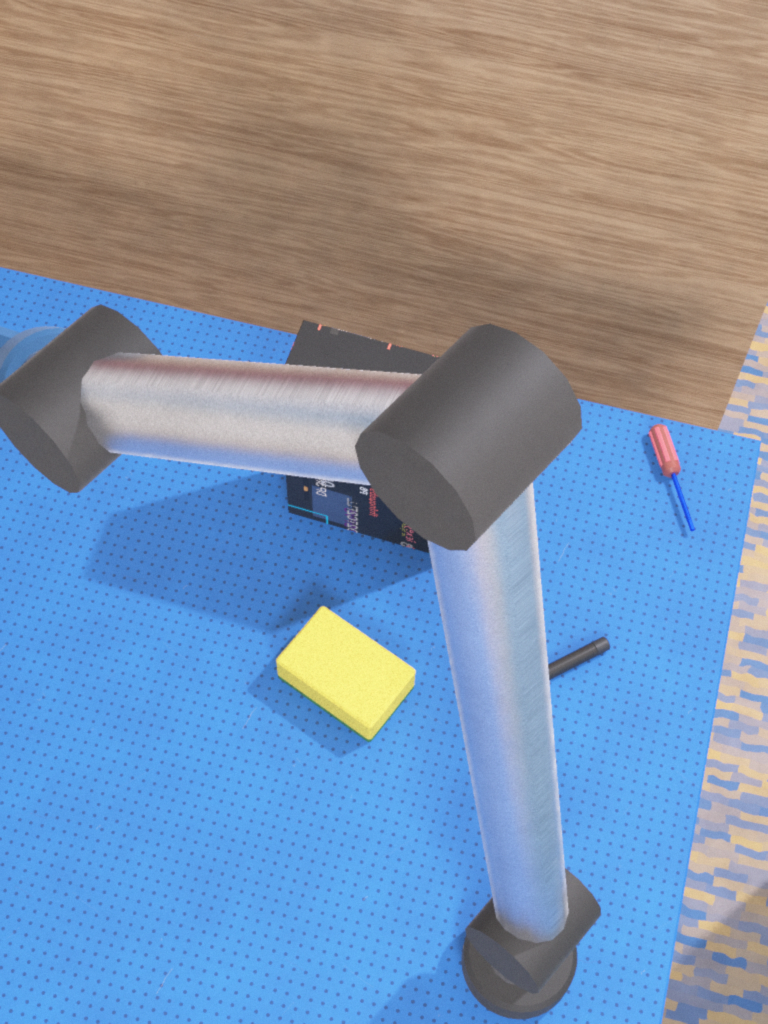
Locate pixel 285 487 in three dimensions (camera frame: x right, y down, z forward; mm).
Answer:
(-89, -22, 1426)

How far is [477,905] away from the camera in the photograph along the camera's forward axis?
1.247 meters

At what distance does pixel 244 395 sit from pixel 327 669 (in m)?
0.619

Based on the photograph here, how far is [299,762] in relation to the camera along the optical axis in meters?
1.301

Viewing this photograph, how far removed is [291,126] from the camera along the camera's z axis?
5.776 ft

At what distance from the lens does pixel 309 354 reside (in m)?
1.233

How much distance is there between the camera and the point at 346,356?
1233 millimetres

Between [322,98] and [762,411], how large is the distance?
1145 mm

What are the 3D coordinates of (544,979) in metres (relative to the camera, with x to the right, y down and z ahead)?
(0.111, 0.323, 1.087)

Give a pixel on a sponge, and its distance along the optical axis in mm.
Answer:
(345,673), 1301 mm

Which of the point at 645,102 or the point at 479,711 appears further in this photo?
the point at 645,102

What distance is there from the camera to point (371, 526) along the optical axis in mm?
1386

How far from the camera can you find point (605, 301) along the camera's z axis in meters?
1.885

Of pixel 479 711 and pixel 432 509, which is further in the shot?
pixel 479 711

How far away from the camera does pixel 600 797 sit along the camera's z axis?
1292mm

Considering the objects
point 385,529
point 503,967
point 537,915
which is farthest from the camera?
point 385,529

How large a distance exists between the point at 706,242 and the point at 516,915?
0.945 meters

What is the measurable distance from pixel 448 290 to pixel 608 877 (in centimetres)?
89.5
